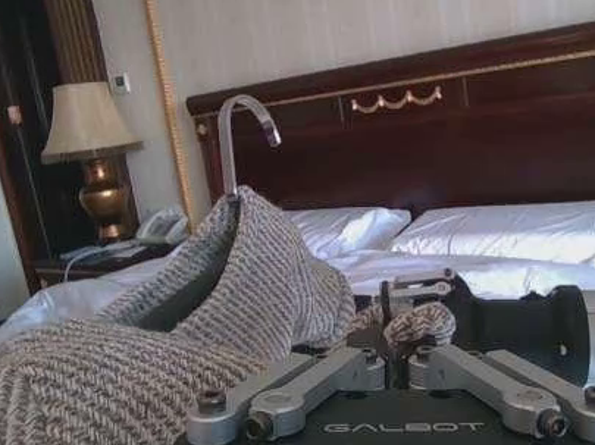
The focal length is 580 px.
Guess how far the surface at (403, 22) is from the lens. Around 1.98 meters
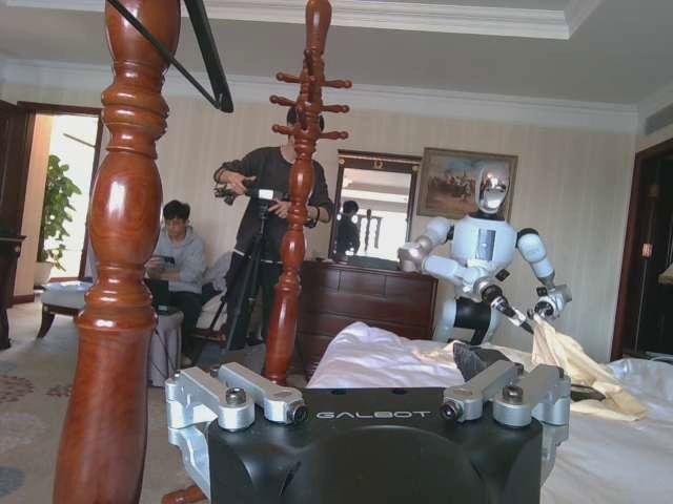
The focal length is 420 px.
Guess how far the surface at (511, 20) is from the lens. Around 2.66 meters
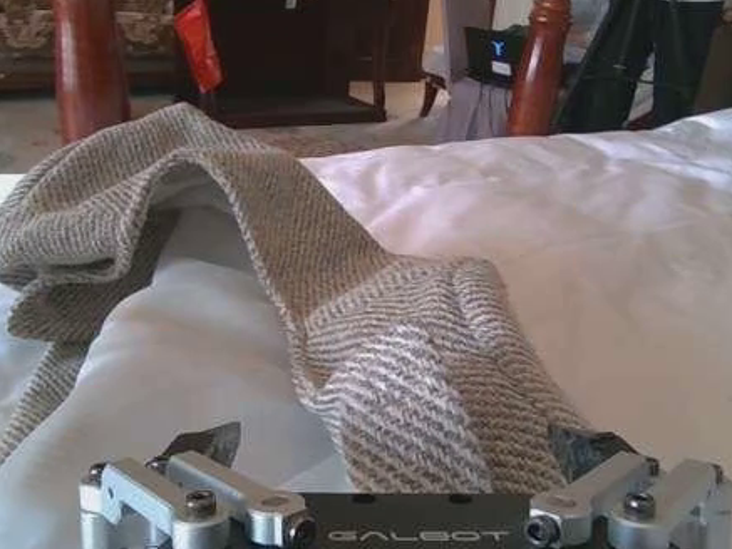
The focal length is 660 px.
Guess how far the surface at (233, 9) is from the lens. Around 3.45 meters
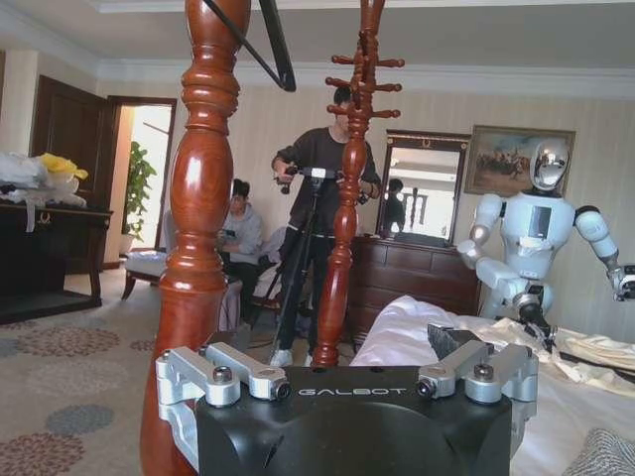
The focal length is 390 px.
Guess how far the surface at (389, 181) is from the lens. Around 3.64 meters
